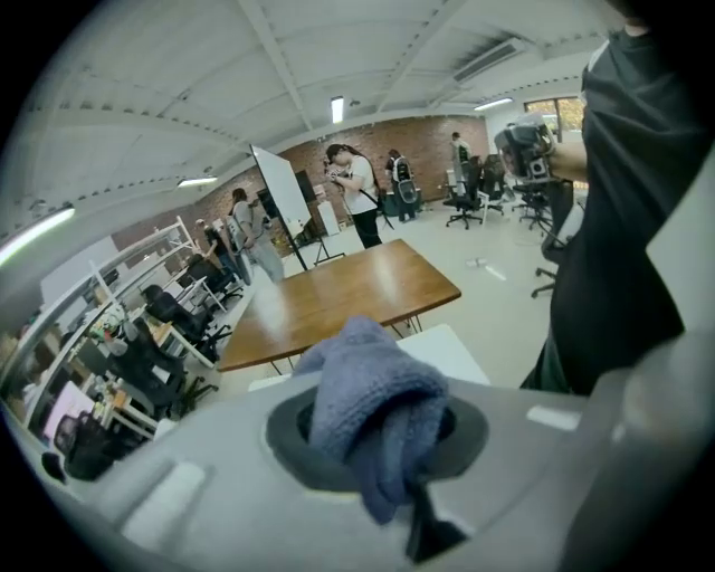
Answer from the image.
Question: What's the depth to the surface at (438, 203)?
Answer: I'd say 12.5 ft.

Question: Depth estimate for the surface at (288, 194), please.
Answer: Approximately 5.1 ft.

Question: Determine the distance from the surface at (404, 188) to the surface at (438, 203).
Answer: Around 4.6 ft, point to point.

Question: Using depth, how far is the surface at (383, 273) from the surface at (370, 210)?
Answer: The distance is about 3.8 ft.

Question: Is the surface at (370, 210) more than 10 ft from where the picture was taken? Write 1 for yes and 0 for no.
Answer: 0

